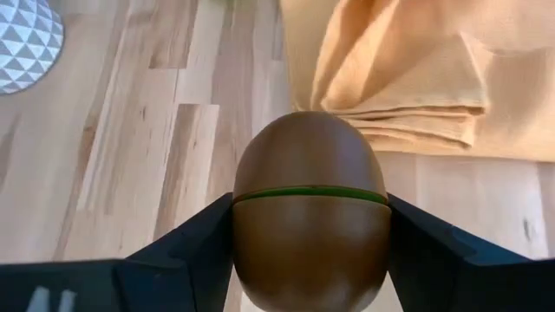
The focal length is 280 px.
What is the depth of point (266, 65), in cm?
27.8
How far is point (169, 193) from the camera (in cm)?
26.1
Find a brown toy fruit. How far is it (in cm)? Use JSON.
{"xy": [313, 212], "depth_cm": 7.5}
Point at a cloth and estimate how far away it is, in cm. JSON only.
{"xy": [430, 69], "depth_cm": 20.4}
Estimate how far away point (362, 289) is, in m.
0.08
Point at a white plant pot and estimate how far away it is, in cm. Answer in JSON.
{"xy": [31, 27], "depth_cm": 28.6}
